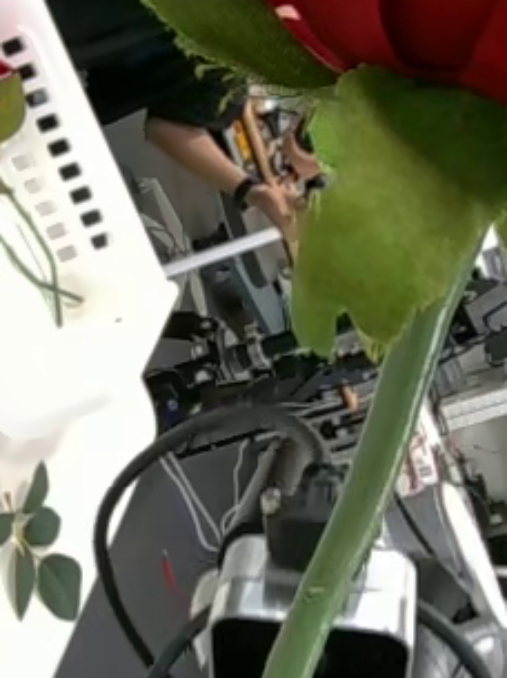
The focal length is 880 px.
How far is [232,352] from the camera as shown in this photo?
49.21 inches

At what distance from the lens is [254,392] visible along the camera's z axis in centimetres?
116.2

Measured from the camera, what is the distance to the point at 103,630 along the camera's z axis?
7.886ft

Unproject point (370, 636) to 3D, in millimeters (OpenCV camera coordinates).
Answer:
(23, 59, 172)

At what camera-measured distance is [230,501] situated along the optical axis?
3.795m

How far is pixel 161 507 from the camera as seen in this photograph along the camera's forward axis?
3.036 m

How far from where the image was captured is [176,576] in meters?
2.967

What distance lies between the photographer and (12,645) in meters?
0.647

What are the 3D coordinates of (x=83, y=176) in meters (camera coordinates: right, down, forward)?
(-0.165, -0.159, 0.862)

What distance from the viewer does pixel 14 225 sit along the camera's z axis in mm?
848

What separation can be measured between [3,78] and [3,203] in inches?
4.96

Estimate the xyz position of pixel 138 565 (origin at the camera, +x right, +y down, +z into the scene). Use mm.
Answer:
(-352, 705, 2717)

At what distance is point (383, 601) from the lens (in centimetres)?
17.7
